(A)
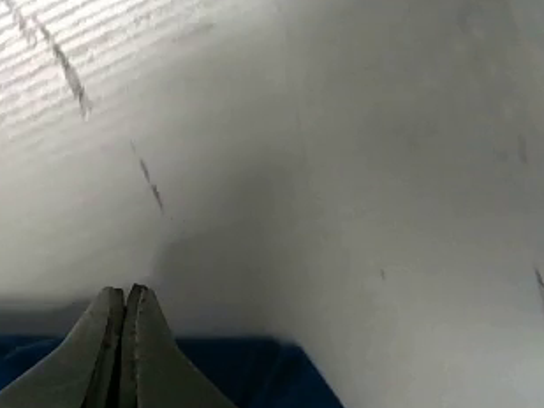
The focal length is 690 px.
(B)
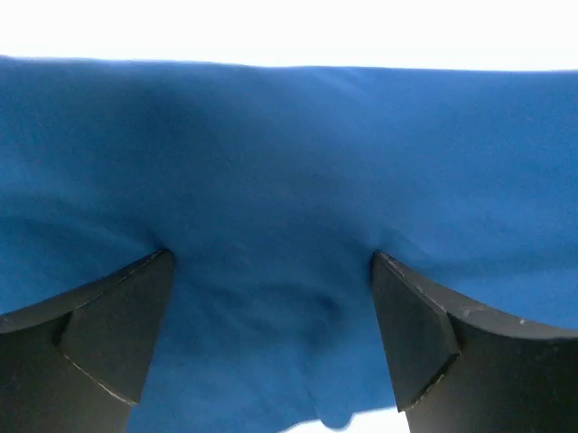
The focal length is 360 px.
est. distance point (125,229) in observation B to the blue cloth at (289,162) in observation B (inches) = 2.8
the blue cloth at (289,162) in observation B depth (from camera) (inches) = 5.4
